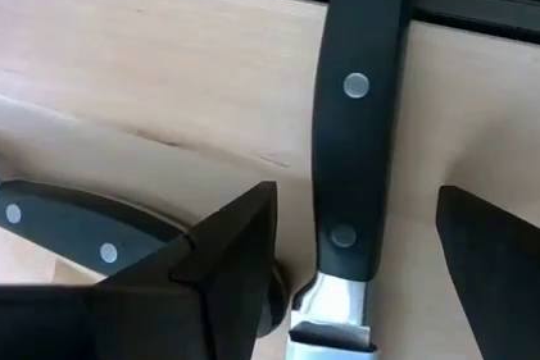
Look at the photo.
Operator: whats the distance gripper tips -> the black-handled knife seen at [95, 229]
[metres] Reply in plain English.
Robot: From the end effector fingertips to the black-handled knife seen at [95, 229] it is 0.072 metres.
